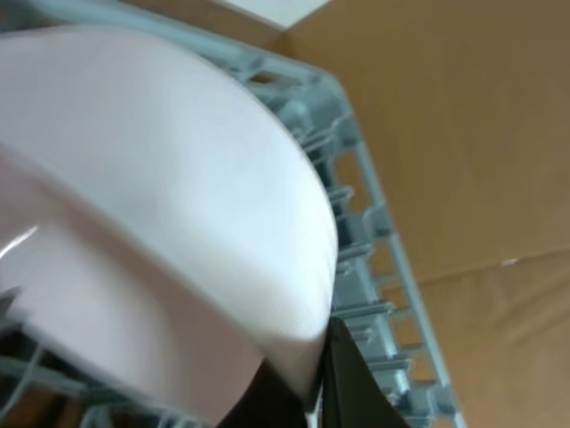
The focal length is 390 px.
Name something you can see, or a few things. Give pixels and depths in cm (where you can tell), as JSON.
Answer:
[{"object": "grey rack", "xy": [385, 239], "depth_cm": 37.1}, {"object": "white bowl", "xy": [166, 202]}]

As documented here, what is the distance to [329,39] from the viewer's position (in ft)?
1.722

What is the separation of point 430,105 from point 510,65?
9.5 centimetres

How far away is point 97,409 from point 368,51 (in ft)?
1.576

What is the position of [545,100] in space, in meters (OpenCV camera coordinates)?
(0.289, -0.126, 0.409)

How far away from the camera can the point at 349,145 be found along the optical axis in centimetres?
37.3

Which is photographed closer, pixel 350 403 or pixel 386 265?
pixel 350 403

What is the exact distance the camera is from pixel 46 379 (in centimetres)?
18.6

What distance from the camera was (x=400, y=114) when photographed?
493 mm

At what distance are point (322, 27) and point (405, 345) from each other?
16.59 inches

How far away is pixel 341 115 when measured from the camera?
0.373 meters

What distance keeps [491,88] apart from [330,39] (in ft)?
0.719

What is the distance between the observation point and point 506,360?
1.572ft

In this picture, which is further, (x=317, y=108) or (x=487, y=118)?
(x=487, y=118)

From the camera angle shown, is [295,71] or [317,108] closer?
[295,71]

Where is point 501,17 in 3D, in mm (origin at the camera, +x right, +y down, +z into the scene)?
(244, -221, 417)

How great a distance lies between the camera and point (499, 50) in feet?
1.390

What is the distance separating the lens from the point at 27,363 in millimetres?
180
